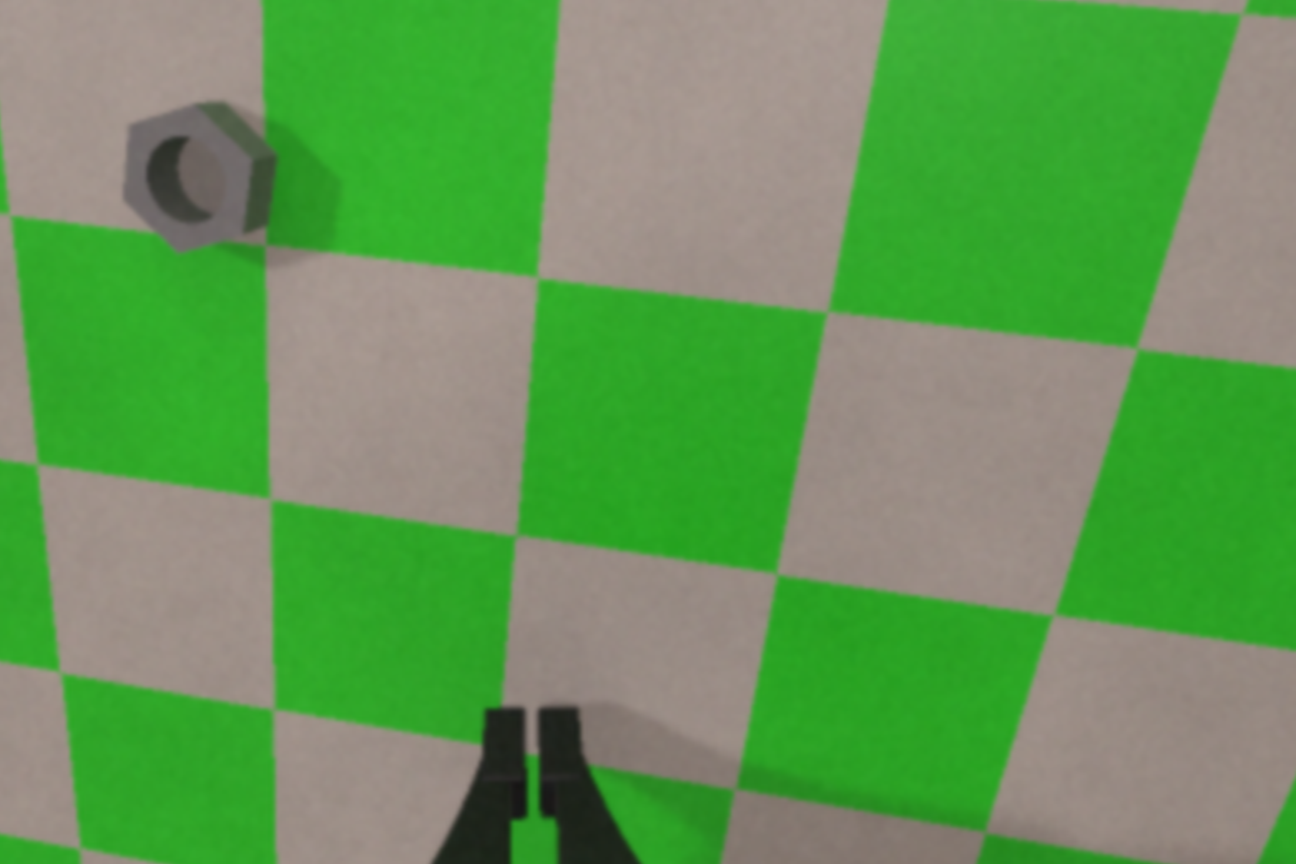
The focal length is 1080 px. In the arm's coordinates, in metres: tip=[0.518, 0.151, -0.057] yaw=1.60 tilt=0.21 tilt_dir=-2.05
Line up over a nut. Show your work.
Nut: pixel (167, 191)
Going straight down, the gripper lands at: (538, 704)
Error right in the picture ~ -0.046 m
Error up in the picture ~ 0.075 m
Picture right, in the arm's axes = (cos(yaw), sin(yaw)) = (cos(1.60), sin(1.60)) = (-0.029, 1.000)
Picture up, in the arm's axes = (-sin(yaw), cos(yaw)) = (-1.000, -0.029)
Move = error right * picture right + error up * picture up = -0.046 * (-0.029, 1.000) + 0.075 * (-1.000, -0.029) = (-0.074, -0.048) m
Goal = tip + move = (0.518, 0.151) + (-0.074, -0.048) = (0.444, 0.103) m
Distance to move = sqrt((-0.074)**2 + (-0.048)**2) = 0.088 m
Already lined up (within 0.02 m)? 0.088 >= 0.02, so no
